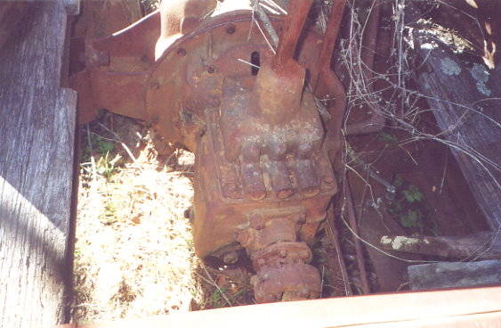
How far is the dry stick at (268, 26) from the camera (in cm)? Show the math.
Opposite edges: (256, 5), (277, 45)
Real span ≈ 19.1 cm
Span in the image = √((277 - 256)² + (45 - 5)²) = 45 px
Focal length ≈ 440 px
Distance from the camera = focal length × real span / span in the image = 440 × 19.1 / 45 = 186.8 cm
